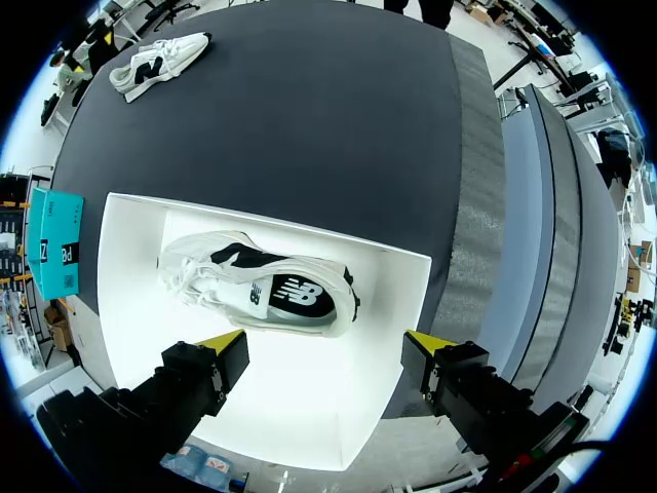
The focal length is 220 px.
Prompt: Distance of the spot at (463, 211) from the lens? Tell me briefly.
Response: About 31.0 cm from the camera.

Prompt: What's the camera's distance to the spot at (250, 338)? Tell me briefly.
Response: Approximately 30.8 cm.

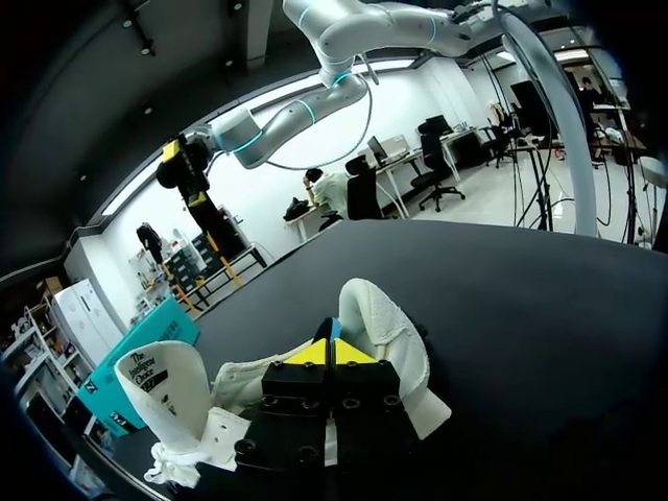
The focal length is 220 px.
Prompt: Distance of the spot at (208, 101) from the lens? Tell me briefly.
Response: About 211.7 cm from the camera.

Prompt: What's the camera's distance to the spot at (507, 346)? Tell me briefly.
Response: Approximately 13.3 cm.

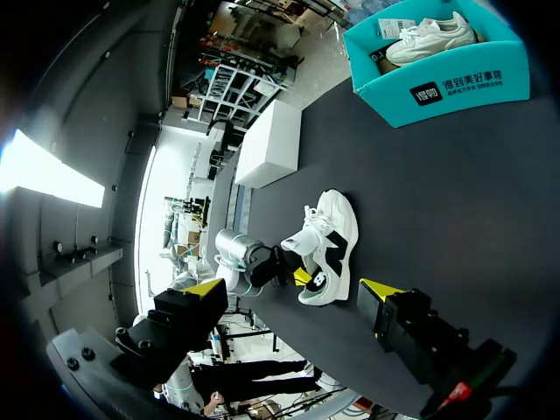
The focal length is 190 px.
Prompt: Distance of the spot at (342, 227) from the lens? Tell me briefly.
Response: About 41.5 cm from the camera.

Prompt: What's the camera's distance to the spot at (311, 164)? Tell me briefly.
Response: Approximately 62.6 cm.

